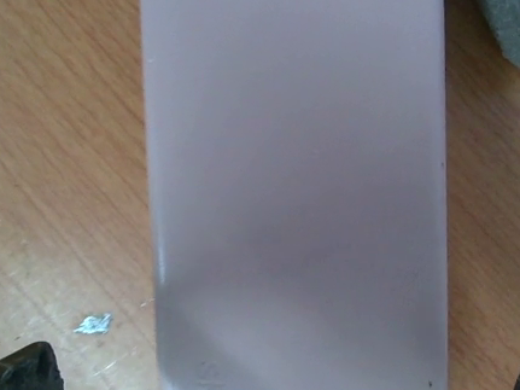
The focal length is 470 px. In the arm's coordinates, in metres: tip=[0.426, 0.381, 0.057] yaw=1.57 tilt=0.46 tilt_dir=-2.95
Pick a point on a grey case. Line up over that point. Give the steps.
Grey case: at (293, 27)
Going straight down, the gripper lands at: (289, 360)
Error right in the image ≈ 0.002 m
Error up in the image ≈ 0.067 m
Image right, in the arm's axes = (cos(yaw), sin(yaw)) = (cos(1.57), sin(1.57)) = (0.001, 1.000)
Image up, in the arm's axes = (-sin(yaw), cos(yaw)) = (-1.000, 0.001)
Move = error right · image right + error up · image up = 0.002 · (0.001, 1.000) + 0.067 · (-1.000, 0.001) = (-0.067, 0.002) m
Target = tip + move = (0.426, 0.381) + (-0.067, 0.002) = (0.359, 0.383) m
Length of the move = √((-0.067)² + 0.002²) = 0.067 m
Lined up to begin with (within 0.02 m)? 0.067 ≥ 0.02, so no
